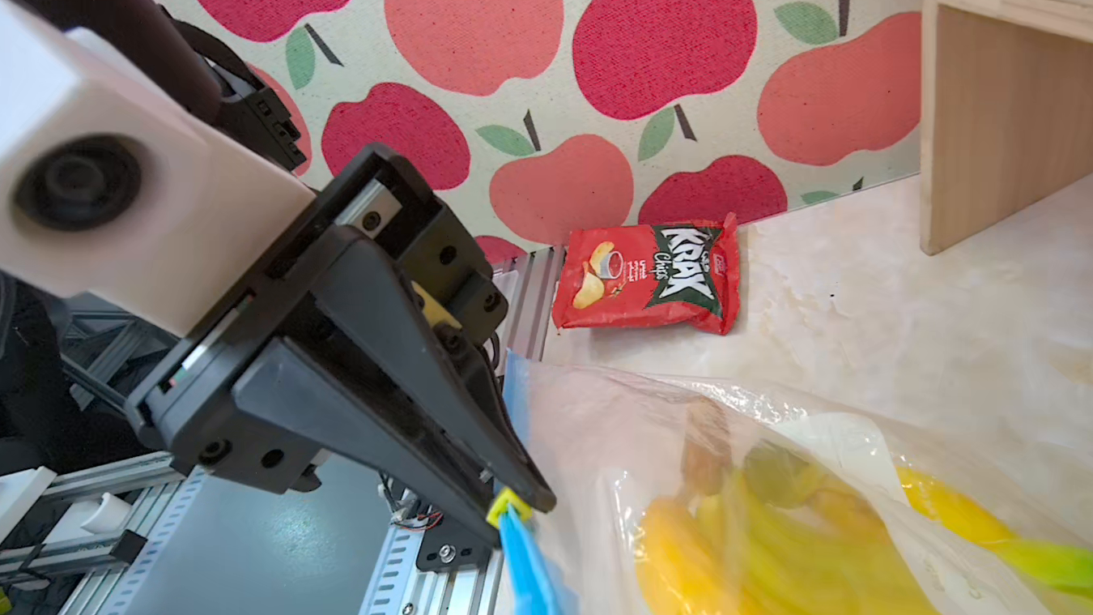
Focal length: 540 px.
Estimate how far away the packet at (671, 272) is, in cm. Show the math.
Physical size ≈ 18.6 cm
Endpoints: (564, 269), (739, 274)
Size in pixels = √((739 - 564)² + (274 - 269)²) = 175 px
Distance = focal length · physical size / size in pixels = 540 · 18.6 / 175 = 57.4 cm
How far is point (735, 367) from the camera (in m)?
0.49
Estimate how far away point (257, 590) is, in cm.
53.4
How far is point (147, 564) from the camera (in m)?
0.63
